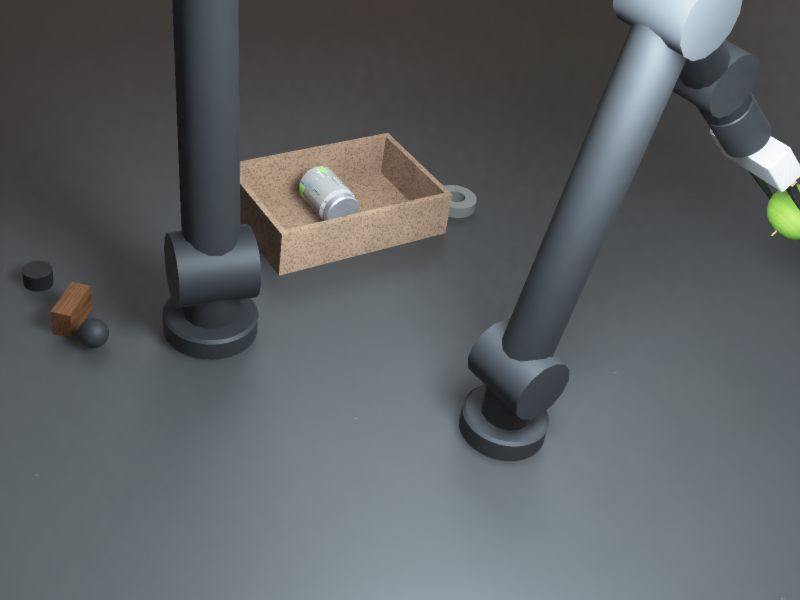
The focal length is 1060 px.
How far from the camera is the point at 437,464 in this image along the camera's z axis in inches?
51.93

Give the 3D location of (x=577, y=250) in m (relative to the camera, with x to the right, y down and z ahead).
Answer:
(0.199, -0.056, 1.185)

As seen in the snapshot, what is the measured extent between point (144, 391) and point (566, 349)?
595mm

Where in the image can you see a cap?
(37, 276)

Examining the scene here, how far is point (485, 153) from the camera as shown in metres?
1.93

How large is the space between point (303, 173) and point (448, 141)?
13.28 inches

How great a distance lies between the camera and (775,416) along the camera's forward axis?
4.833 feet

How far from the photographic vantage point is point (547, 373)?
126.3 centimetres

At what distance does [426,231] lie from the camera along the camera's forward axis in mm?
1688

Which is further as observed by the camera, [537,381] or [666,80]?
[537,381]

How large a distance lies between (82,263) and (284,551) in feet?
1.92

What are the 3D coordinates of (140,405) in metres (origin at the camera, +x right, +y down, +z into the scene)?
(-0.327, 0.133, 1.330)

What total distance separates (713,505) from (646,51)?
1.932ft

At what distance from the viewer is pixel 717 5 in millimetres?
1033

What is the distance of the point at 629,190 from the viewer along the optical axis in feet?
6.22

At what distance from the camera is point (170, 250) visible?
1357 millimetres

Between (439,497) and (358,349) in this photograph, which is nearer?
(439,497)
